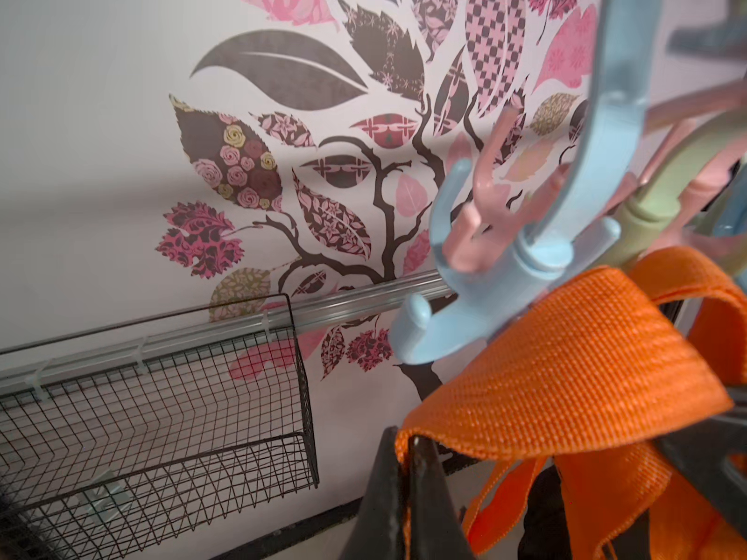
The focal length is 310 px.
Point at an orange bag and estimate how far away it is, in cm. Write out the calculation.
Position in the image: (591, 378)
Opposite edges: (419, 405), (732, 403)
Span in the image = √((732 - 419)² + (405 - 403)²) = 313 px
Actual span ≈ 8.6 cm
Depth = focal length × actual span / span in the image = 310 × 8.6 / 313 = 8.5 cm
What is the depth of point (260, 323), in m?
0.393
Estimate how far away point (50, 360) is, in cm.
33.9
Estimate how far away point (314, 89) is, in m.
0.337
